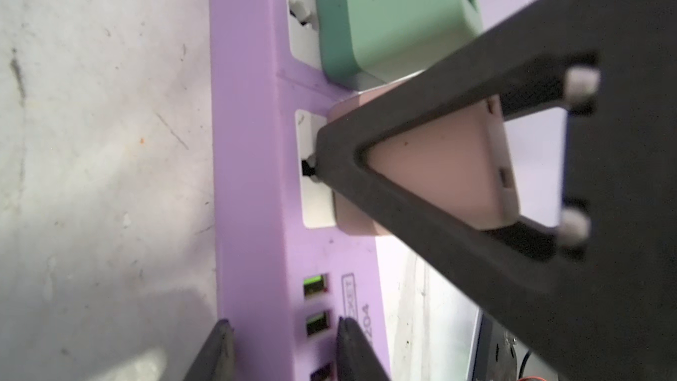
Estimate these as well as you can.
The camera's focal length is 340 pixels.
Query: For an observer opposite the camera and looking at it, does the purple power strip appear to the left of the pink plug?
Result: No
Query: If some code reports x(the pink plug) > x(the purple power strip) for this photo, which way across the image, right or left, does its x-axis run?
Result: Right
